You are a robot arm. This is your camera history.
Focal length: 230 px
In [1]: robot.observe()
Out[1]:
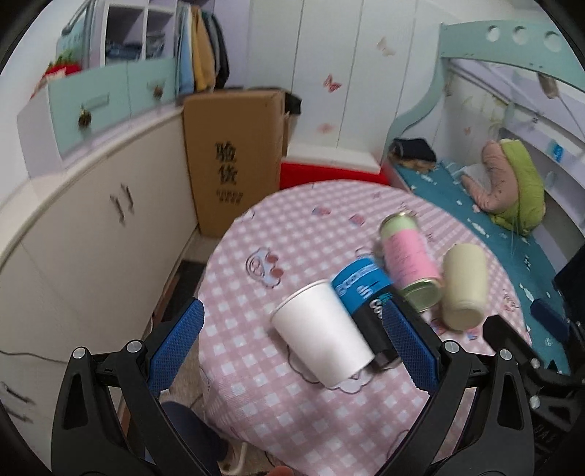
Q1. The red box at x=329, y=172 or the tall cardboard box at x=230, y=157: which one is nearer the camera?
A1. tall cardboard box

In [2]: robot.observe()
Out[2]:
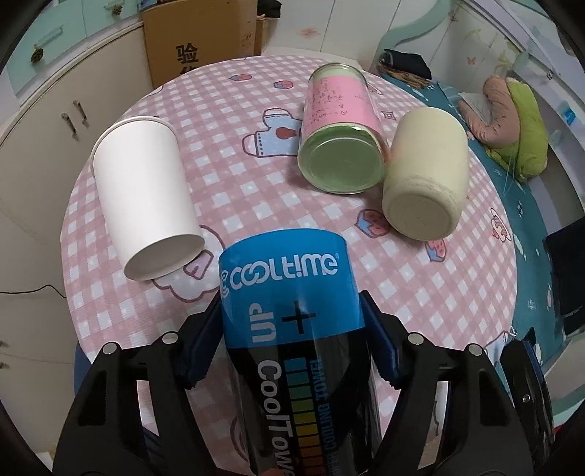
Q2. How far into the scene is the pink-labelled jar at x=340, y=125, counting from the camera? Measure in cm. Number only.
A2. 12.7

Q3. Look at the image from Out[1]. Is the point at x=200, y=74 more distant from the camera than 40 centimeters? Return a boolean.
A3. true

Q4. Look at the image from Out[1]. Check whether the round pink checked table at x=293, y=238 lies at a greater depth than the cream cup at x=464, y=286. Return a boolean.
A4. true

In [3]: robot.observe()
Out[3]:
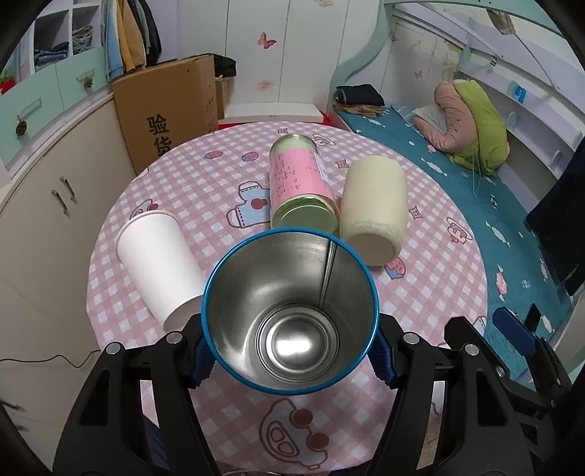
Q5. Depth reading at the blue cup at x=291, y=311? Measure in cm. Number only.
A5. 13.0

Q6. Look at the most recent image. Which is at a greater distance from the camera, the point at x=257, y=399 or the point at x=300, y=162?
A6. point at x=300, y=162

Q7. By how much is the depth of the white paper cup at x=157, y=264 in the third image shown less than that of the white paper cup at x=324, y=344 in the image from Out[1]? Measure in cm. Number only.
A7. 2.3

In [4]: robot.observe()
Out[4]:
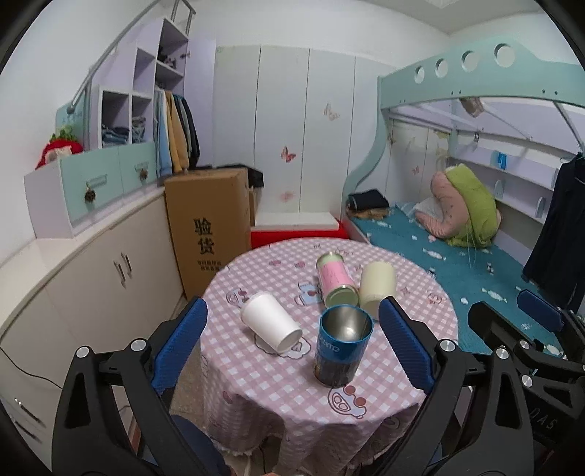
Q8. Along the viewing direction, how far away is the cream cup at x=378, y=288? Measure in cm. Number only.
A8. 38.2

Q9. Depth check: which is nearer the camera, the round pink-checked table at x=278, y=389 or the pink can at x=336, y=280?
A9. round pink-checked table

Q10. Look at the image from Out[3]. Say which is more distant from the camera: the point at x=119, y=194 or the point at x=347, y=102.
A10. point at x=347, y=102

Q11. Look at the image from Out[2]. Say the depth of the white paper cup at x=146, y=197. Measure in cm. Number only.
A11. 9.6

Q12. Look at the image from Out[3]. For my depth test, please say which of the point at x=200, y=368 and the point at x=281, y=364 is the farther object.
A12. point at x=281, y=364

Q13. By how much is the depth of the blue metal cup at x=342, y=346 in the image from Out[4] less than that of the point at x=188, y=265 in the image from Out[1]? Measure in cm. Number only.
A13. 92.5

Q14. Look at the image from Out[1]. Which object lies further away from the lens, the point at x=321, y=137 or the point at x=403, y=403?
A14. point at x=321, y=137

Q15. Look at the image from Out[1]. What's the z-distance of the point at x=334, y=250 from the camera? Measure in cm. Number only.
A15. 33.1

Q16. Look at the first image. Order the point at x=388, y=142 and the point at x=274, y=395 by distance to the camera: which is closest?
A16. point at x=274, y=395

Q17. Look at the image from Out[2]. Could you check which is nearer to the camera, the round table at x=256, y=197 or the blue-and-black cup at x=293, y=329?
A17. blue-and-black cup

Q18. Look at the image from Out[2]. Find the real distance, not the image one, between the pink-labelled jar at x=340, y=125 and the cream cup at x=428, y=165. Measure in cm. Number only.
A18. 6.4

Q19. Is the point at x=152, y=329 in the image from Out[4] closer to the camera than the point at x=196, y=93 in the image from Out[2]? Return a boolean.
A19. false

